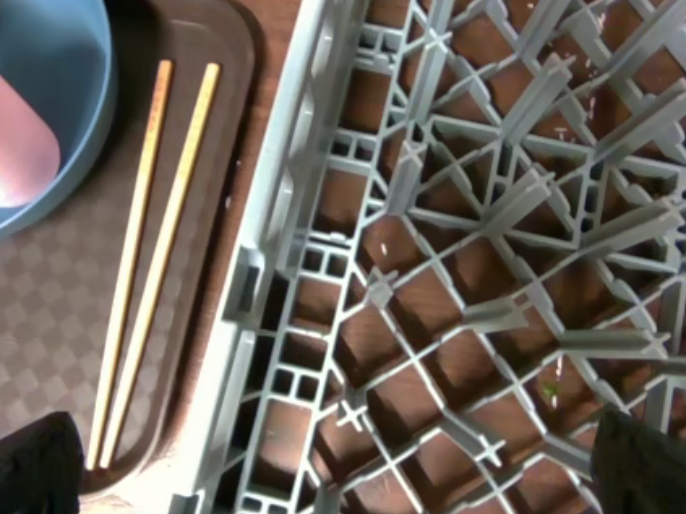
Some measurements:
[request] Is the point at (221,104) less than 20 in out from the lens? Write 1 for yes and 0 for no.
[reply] 1
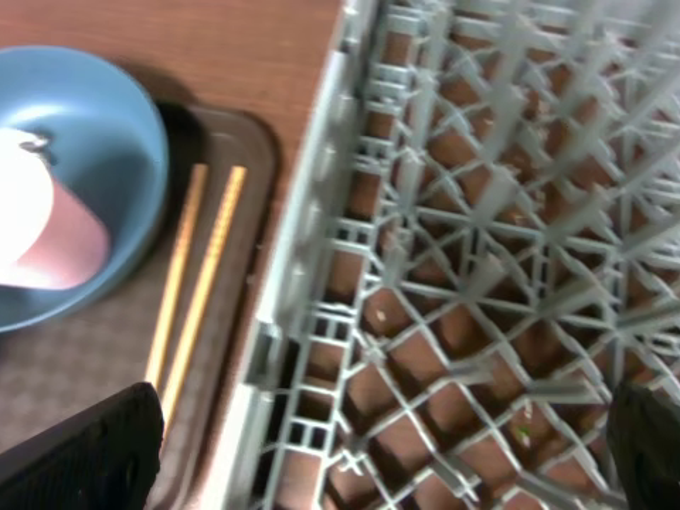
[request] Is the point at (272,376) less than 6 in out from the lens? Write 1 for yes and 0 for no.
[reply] 0
